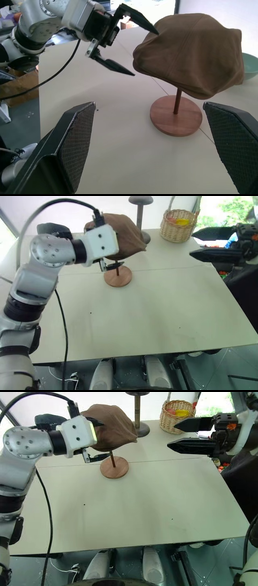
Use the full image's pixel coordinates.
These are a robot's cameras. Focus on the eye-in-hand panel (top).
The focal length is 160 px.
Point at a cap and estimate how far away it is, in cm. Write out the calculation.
Location: (194, 53)
Edge pixels: (150, 32), (243, 76)
Apparent size = sqrt((243 - 150)^2 + (76 - 32)^2) = 103 px
Actual size: about 17.8 cm
Depth = focal length * actual size / apparent size = 160 * 17.8 / 103 = 27.7 cm
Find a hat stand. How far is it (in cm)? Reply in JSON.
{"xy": [176, 114], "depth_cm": 41.4}
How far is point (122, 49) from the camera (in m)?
0.70
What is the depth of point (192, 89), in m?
0.26
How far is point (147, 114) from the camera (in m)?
0.43
